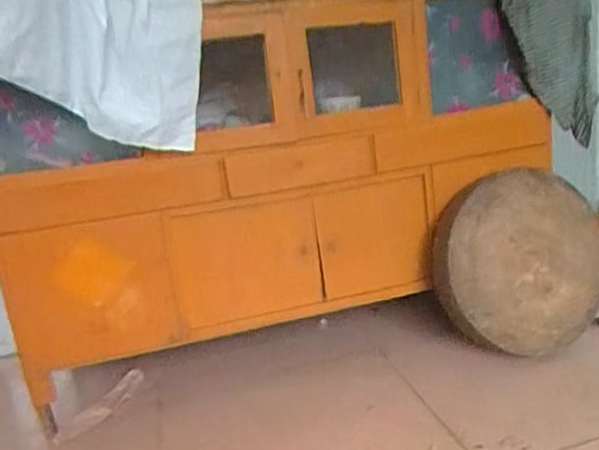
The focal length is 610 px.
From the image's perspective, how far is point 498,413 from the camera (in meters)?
1.327

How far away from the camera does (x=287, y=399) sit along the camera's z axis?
1.515 m

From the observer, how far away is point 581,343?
1473 mm

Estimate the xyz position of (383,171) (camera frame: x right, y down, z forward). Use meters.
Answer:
(0.208, -0.133, 1.483)

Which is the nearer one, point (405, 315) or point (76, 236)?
point (76, 236)

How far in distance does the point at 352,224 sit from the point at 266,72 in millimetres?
423

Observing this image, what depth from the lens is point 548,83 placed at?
59.15 inches

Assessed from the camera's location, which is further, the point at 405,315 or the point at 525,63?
the point at 405,315

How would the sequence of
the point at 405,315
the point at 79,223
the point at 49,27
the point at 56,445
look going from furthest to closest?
1. the point at 405,315
2. the point at 56,445
3. the point at 79,223
4. the point at 49,27

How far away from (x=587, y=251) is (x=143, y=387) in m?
1.199

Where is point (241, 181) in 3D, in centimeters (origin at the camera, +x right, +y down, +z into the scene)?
(-13.3, -10.0, 141.0)

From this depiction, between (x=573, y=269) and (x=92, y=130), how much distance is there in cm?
118.0

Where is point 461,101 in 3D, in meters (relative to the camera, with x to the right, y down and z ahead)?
(0.408, -0.311, 1.509)

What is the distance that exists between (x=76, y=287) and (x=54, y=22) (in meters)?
0.594

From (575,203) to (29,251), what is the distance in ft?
4.150

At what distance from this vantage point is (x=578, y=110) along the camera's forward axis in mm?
1547

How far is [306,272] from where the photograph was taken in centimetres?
152.3

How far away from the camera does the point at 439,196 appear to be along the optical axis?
5.042 feet

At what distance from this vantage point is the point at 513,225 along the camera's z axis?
1.438m

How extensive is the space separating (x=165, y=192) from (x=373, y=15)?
64.8cm

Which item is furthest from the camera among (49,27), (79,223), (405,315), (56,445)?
(405,315)

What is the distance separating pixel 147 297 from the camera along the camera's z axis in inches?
56.47
